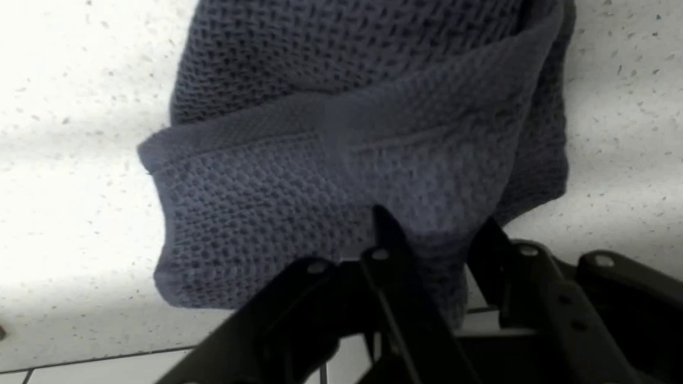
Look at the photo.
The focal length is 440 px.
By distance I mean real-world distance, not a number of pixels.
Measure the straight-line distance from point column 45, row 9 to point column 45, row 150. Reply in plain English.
Straight-line distance, point column 45, row 9 to point column 45, row 150: 6.7 cm.
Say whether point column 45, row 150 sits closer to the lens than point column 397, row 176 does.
Nope
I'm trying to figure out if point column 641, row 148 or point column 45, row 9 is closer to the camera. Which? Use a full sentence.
Of point column 641, row 148 and point column 45, row 9, the lower depth value goes to point column 45, row 9.
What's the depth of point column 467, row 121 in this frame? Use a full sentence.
Point column 467, row 121 has a depth from the camera of 12.5 cm.
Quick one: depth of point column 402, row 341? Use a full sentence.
Point column 402, row 341 lies at roughly 8.4 cm from the camera.
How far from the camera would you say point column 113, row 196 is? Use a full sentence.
In this image, the depth of point column 113, row 196 is roughly 22.2 cm.
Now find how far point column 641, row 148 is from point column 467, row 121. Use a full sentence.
The estimated distance from point column 641, row 148 to point column 467, row 121 is 15.2 cm.
